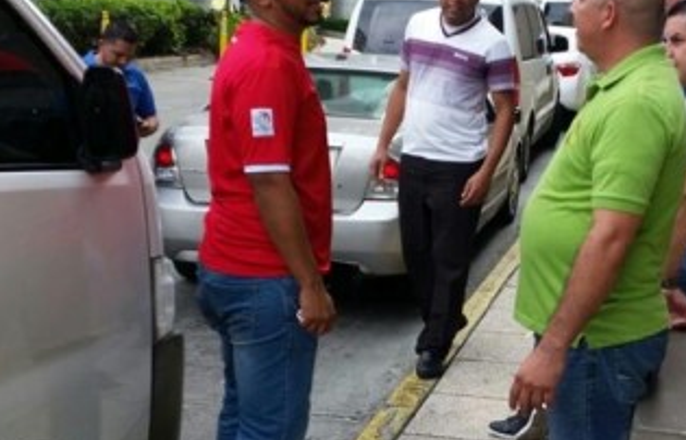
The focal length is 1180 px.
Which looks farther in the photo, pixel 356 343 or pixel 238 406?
pixel 356 343

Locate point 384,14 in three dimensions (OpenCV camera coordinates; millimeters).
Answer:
(340, -1680, 9655)

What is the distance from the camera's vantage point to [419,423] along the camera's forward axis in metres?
4.93

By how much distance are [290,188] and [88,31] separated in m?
17.9

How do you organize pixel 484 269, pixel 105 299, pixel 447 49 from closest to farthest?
pixel 105 299, pixel 447 49, pixel 484 269

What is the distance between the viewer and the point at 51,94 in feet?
9.98

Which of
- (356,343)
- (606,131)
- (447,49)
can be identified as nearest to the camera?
(606,131)

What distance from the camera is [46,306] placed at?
2.77 m

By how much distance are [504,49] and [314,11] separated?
244 cm

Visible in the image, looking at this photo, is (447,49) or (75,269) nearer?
(75,269)

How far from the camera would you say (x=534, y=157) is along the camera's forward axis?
41.2 ft

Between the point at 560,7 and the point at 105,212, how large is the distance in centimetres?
1934

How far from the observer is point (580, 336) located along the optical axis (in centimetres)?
275

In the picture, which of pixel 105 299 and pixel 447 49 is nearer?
pixel 105 299

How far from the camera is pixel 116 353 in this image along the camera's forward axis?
3102 millimetres

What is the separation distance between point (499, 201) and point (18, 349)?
20.3ft

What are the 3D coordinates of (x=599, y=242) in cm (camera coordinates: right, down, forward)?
(56, 5, 255)

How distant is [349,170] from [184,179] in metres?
0.94

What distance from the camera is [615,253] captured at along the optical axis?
255 centimetres

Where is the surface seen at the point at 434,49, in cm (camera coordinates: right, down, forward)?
(43, -79, 548)

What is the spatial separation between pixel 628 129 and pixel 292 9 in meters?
1.07

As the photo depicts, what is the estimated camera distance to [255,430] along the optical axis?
3.35 meters

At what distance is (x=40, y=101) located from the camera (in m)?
2.99
